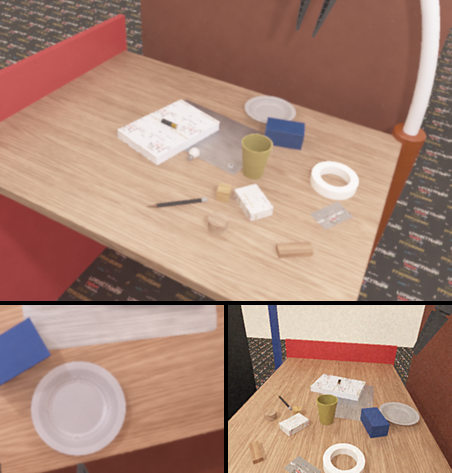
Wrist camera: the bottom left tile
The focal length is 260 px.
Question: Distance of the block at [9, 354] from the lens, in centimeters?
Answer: 34.2

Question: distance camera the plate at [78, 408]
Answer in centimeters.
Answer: 42.3

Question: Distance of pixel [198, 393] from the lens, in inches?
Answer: 19.1

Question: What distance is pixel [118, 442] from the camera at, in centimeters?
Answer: 45.2

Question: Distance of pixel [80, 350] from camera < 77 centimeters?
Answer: yes

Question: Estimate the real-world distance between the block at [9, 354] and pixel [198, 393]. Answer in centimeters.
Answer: 31.9

